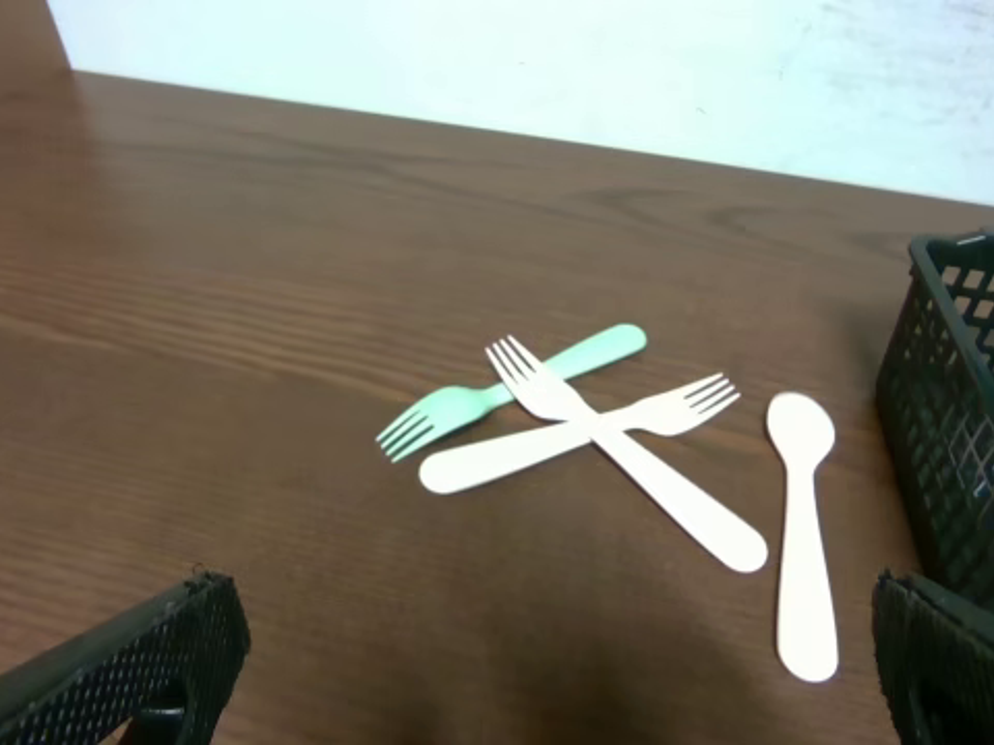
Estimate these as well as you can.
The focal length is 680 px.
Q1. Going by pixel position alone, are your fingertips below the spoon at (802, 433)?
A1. Yes.

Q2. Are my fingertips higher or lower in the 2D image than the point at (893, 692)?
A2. In the 2D image, the fingertips appear higher than the point at (893, 692).

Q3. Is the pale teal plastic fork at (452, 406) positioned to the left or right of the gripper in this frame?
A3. Left, no doubt.

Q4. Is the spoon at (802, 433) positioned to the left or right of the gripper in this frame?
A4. Right, no doubt.

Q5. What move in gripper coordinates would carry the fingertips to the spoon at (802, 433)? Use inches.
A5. The TCP reaches the spoon at (802, 433) after a tool-frame translation of 4.9 in to the right, 4.0 in down and 8.6 in forward.

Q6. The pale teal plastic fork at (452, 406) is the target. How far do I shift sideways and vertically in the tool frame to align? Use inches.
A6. The gripper should go 1.8 in to the left and 3.3 in down.

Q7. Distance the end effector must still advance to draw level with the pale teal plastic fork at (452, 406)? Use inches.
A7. Roughly 8.3 in ahead of the tips.

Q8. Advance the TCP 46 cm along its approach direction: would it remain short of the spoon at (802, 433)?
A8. no

